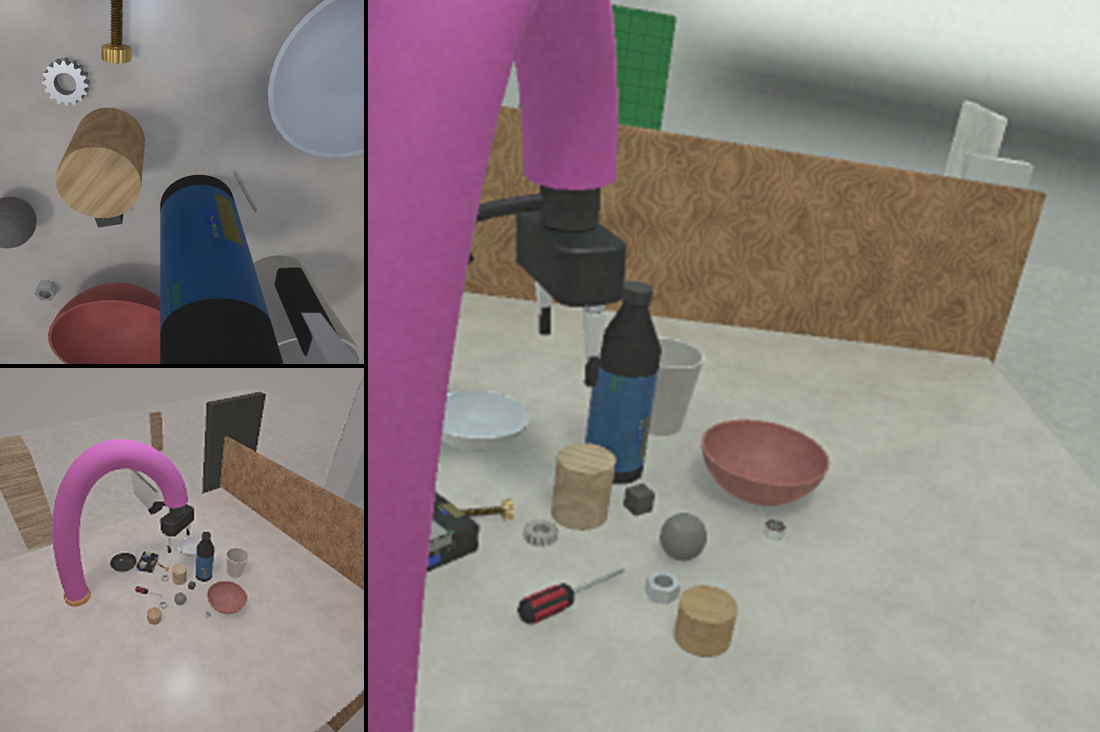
Compare the depth of the bowl @ (363, 68) and the cylinder @ (103, 165); which is closer to the camera? the cylinder
Compare the depth of the ball @ (8, 222) and the bottle @ (210, 287); which is closer to the camera? the bottle
Compare the depth of the gear @ (60, 92) and the surface at (37, 298); which is closer to the camera? the gear @ (60, 92)
Compare the depth of the surface at (89, 279) and the bolt @ (116, 47); which is closer to the camera? the bolt @ (116, 47)
Compare the depth of the surface at (189, 318) and the surface at (143, 76); which is closer to the camera? the surface at (189, 318)
Compare the depth of the surface at (284, 30) and the surface at (129, 357); which is closer to the camera? the surface at (284, 30)
